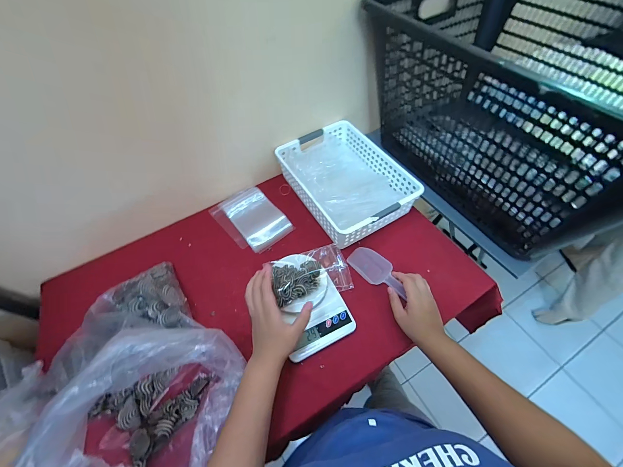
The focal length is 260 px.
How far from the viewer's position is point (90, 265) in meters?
0.563

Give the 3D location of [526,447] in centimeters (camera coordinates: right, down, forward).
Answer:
(26.6, 26.5, 32.7)

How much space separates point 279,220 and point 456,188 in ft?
1.253

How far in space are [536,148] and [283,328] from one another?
1.391 ft

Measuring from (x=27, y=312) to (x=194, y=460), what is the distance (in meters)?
0.526

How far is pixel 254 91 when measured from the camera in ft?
2.348

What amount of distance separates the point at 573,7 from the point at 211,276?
929 mm

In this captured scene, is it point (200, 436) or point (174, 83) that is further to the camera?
point (174, 83)

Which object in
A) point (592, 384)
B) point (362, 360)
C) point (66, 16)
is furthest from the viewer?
point (592, 384)

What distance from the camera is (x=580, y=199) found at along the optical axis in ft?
1.124

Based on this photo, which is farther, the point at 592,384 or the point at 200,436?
the point at 592,384

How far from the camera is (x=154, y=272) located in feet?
1.691

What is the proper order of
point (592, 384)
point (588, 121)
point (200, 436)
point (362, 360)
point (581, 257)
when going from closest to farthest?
1. point (588, 121)
2. point (200, 436)
3. point (362, 360)
4. point (592, 384)
5. point (581, 257)

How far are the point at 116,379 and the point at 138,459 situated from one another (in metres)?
0.184

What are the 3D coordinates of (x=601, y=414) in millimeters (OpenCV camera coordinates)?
(1175, 735, 1073)

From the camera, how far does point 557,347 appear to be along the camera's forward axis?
1181 mm

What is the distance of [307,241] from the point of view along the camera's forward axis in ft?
1.892

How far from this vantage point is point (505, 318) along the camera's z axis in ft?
4.298

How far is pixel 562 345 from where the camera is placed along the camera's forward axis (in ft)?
3.862

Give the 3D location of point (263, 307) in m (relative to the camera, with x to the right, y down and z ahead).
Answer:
(-0.071, 0.110, 0.392)

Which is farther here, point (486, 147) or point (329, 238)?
point (329, 238)

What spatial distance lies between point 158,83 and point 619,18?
0.981 meters

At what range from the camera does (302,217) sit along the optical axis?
2.022 feet
